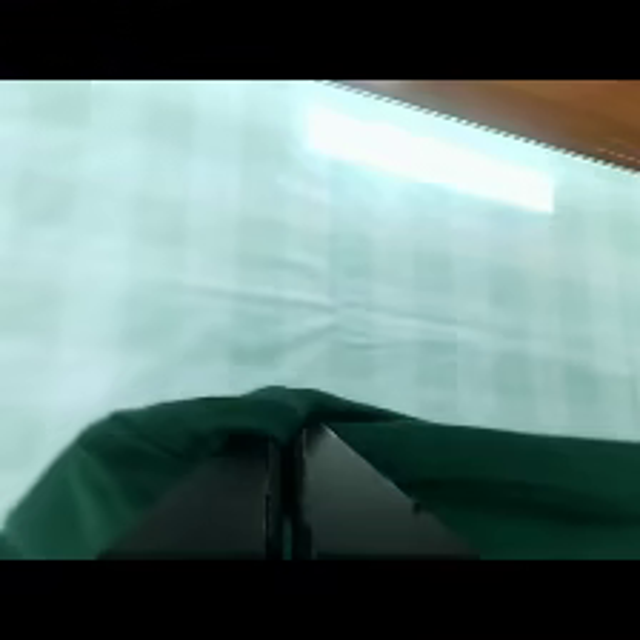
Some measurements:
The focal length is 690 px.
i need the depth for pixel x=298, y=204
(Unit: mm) 527 mm
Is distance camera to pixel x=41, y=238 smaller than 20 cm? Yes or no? No
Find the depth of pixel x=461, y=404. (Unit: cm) 53.7 cm
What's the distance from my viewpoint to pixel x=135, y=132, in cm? 48.6 cm
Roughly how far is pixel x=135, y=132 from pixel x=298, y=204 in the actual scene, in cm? 13.0 cm
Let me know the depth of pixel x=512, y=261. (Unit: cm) 60.1 cm
